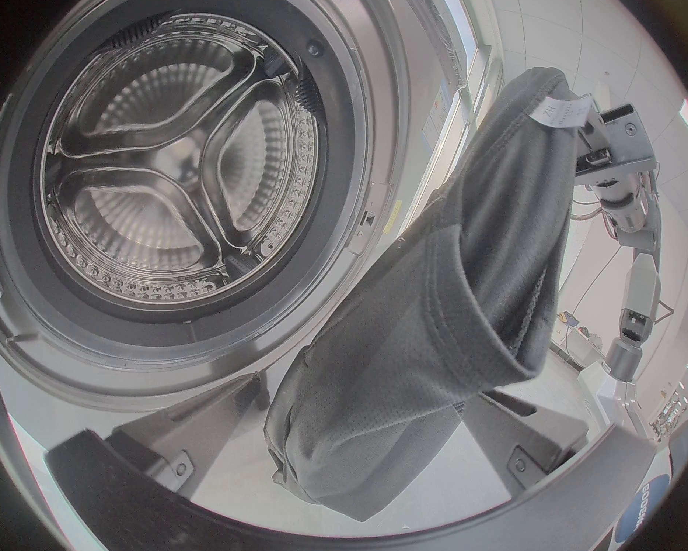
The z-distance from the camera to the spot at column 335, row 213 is 8.4 in.
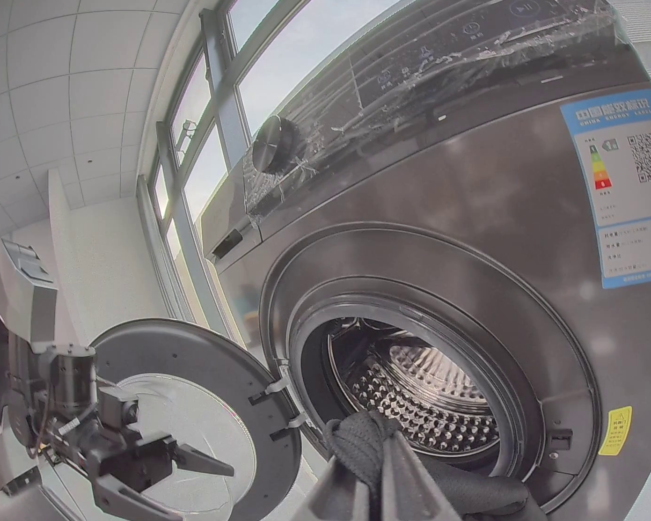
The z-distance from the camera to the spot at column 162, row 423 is 11.9 in.
